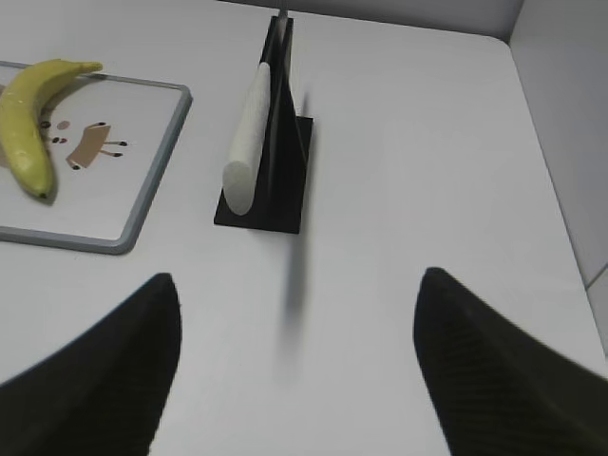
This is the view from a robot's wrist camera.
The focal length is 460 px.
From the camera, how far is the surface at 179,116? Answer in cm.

Roughly 49.8 cm from the viewpoint.

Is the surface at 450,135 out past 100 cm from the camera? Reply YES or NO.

NO

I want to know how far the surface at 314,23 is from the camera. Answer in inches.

Roughly 25.0 in from the viewpoint.

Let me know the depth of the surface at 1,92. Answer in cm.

49.4 cm or so.

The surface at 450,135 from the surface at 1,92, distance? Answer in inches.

Best guess: 19.0 in.

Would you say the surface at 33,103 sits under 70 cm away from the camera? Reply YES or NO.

YES

